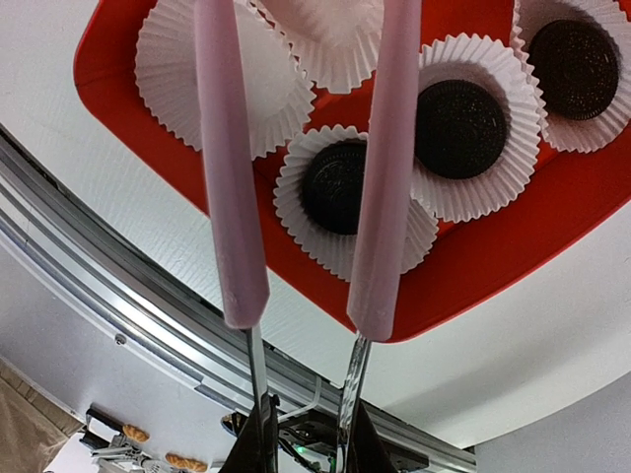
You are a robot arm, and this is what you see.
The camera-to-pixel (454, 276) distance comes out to 14.8 cm.
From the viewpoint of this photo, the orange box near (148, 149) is 11.7 cm away.
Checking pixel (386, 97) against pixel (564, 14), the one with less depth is pixel (386, 97).
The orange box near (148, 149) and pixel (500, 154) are 14.9 cm apart.
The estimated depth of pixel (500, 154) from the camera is 13.4 cm.
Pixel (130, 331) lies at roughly 26.0 cm from the camera.
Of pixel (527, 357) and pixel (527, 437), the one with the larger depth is pixel (527, 437).
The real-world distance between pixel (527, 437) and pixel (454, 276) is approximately 34.8 cm.
